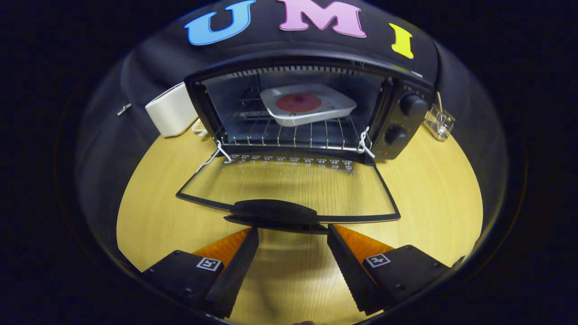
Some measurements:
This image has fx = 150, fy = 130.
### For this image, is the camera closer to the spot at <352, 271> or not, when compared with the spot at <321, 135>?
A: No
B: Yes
B

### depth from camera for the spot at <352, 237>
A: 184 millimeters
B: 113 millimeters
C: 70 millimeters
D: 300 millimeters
B

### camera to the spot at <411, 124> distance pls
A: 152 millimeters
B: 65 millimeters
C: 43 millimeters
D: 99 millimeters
A

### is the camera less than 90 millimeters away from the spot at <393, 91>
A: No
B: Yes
A

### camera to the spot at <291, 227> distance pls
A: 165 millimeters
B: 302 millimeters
A

